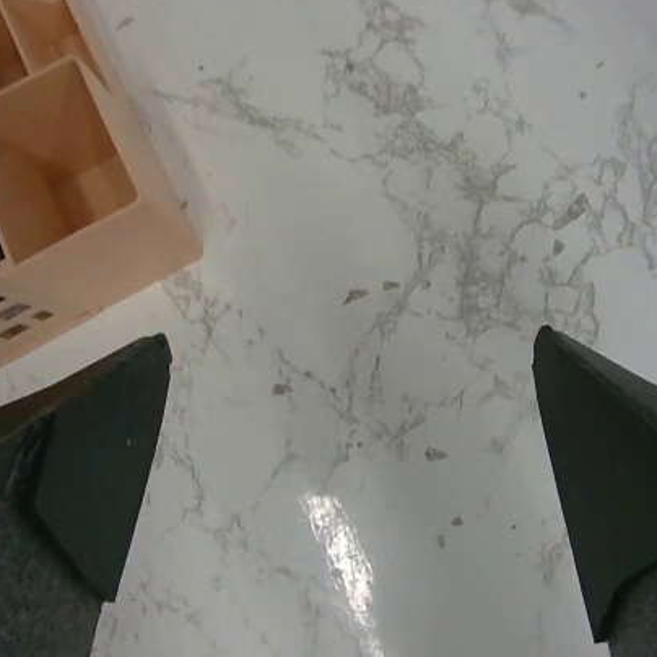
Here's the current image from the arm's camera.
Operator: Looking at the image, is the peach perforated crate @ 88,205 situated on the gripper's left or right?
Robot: left
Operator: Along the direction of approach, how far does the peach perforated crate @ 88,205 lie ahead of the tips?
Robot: 18.0 cm
